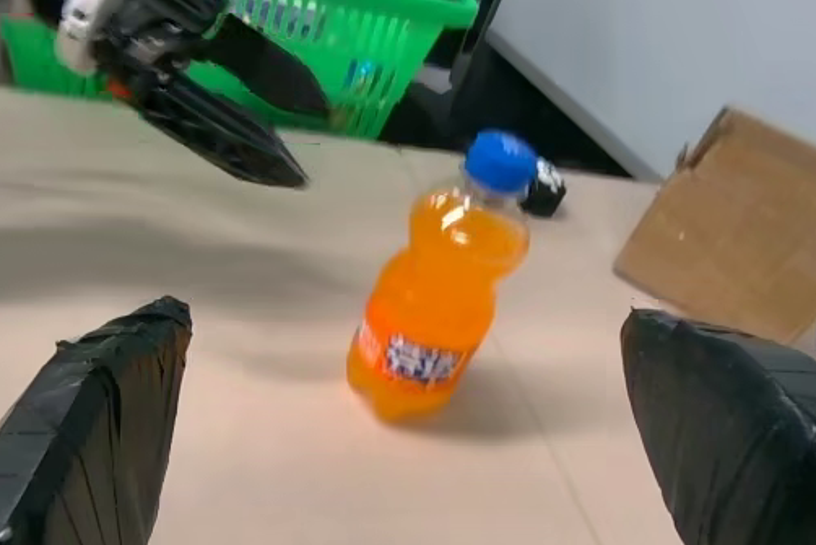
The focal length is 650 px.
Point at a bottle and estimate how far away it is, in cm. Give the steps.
Pixel: (423, 329)
Edge pixels: (378, 414), (515, 139)
Span in the image = sqrt((515 - 378)^2 + (414 - 139)^2) = 307 px
Real span ≈ 15.4 cm
Depth = focal length * real span / span in the image = 650 * 15.4 / 307 = 32.6 cm
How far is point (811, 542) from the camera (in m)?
0.061
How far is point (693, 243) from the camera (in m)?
0.480
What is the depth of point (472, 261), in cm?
28.5
